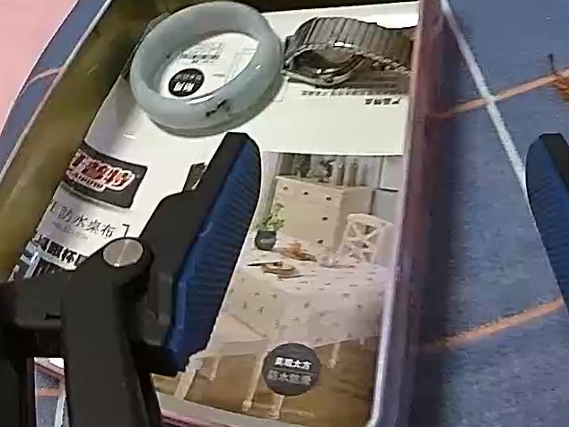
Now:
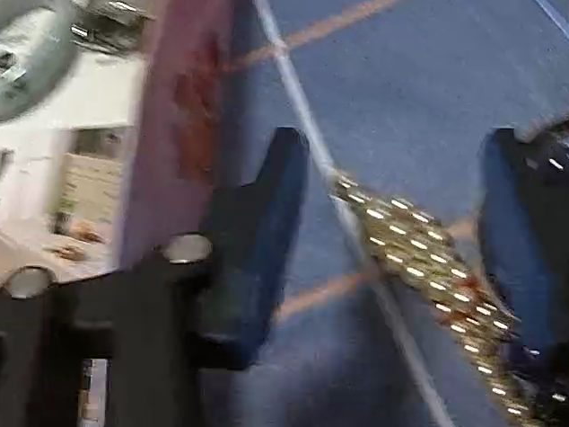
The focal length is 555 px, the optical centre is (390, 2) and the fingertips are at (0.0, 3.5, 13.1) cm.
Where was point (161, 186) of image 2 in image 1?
[415, 218]
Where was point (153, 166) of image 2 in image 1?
[414, 198]
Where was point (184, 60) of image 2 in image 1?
[426, 103]
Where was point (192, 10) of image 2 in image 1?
[430, 58]
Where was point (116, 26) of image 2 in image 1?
[321, 61]
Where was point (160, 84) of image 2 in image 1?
[418, 122]
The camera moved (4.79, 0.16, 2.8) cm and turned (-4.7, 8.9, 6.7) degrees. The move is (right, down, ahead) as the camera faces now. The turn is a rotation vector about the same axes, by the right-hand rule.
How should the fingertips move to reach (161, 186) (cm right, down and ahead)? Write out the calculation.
In image 1: (415, 218)
Lens distortion: too large to triangulate
Estimated depth: about 12.7 cm
Right of the camera: about -5.8 cm
Down from the camera: about 4.7 cm
From the fingertips = (right, down, depth) - fingertips = (-5.8, 4.7, 12.7) - (0.0, 3.5, 13.1) = (-5.8, 1.2, -0.4) cm
Between the fingers? no
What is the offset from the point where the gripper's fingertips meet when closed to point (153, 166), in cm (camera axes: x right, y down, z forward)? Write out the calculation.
In image 1: (414, 198)
Lens distortion: too large to triangulate
Estimated depth: about 12.6 cm
Right of the camera: about -5.9 cm
Down from the camera: about 4.1 cm
From the fingertips = (right, down, depth) - fingertips = (-5.9, 4.1, 12.6) - (0.0, 3.5, 13.1) = (-5.9, 0.6, -0.5) cm
Between the fingers? no
